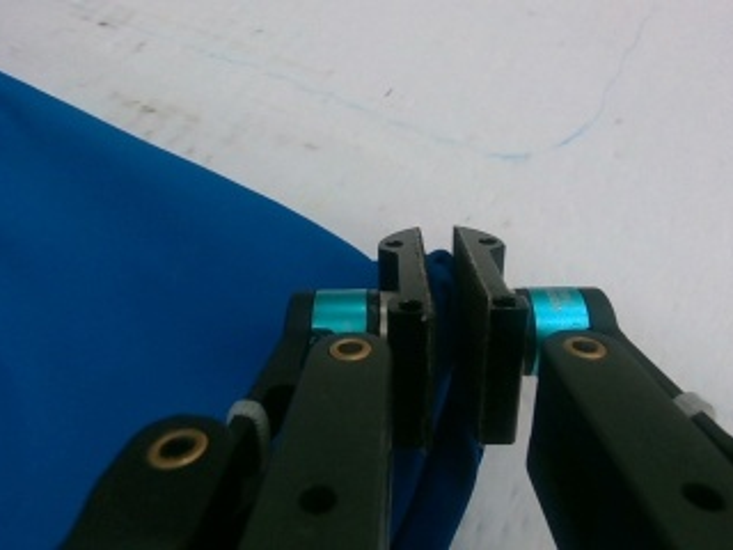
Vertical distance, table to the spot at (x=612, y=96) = 0.0 cm
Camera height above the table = 13.8 cm
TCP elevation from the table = 3.6 cm
